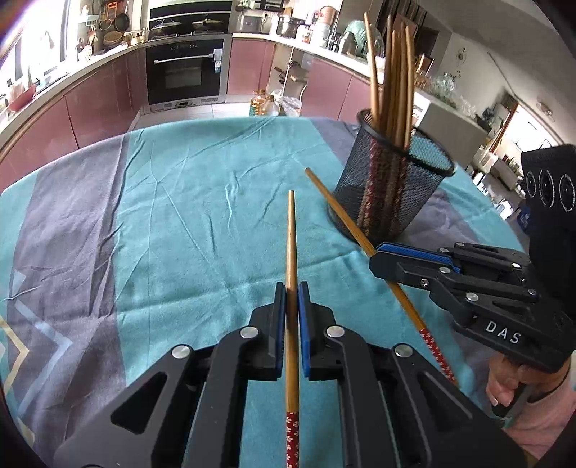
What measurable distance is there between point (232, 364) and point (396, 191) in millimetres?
139

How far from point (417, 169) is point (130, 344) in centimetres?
20.8

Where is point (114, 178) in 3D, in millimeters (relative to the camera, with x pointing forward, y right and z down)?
(170, -180, -55)

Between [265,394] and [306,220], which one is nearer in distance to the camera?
[265,394]

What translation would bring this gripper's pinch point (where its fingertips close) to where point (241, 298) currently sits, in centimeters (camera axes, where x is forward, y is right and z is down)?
(0.6, -3.1, 0.7)

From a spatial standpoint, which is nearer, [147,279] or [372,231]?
[147,279]

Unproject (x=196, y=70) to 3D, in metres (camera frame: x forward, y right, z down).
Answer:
(1.468, -0.845, -1.469)

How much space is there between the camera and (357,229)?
156 mm

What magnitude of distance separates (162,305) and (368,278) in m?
0.150

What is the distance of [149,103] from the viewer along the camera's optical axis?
5.000ft

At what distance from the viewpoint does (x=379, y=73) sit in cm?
59.0

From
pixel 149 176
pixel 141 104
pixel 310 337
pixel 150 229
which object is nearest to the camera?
pixel 310 337

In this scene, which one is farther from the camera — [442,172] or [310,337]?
[442,172]

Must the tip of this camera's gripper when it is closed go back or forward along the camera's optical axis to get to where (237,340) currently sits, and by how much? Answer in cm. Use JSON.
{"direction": "back", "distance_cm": 6.0}

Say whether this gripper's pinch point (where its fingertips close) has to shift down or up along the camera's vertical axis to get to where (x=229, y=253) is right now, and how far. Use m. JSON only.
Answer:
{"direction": "up", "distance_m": 0.020}

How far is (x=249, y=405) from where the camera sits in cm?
9.5

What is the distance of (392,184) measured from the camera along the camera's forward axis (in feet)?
0.443

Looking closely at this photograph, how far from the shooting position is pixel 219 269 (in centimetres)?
14.5

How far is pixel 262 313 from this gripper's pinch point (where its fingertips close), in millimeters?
40

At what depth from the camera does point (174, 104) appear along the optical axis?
1.662m

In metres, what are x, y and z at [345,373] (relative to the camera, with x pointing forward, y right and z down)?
(0.055, 0.017, 0.042)

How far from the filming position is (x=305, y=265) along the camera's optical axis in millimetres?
160

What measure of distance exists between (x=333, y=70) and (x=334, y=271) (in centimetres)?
104.7

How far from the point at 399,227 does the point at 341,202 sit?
0.052 m

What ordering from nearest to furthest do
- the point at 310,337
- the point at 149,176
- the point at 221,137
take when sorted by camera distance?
the point at 310,337
the point at 149,176
the point at 221,137

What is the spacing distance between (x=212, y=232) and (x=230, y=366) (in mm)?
119

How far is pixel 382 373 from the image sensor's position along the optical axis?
60 mm
